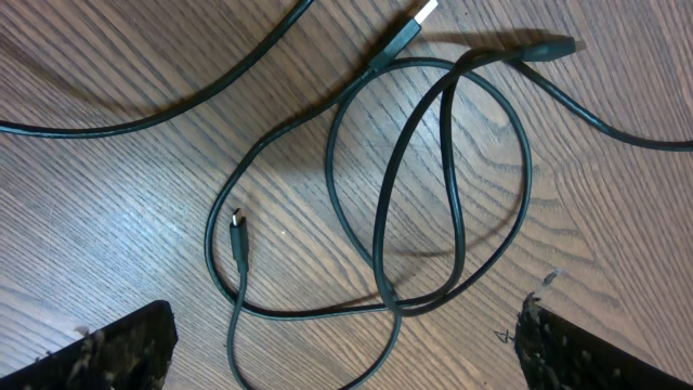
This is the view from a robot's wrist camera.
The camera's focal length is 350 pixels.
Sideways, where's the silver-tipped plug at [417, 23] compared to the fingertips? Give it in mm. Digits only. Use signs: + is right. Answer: +32
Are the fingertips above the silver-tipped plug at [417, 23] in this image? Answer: no
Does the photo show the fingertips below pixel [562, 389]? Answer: no
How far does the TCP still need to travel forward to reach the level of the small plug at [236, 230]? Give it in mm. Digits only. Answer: 100
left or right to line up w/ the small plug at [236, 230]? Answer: left
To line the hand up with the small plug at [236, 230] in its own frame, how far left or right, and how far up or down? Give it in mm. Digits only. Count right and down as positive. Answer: (-63, +33)
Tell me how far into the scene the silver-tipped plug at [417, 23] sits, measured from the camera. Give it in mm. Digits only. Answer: 159
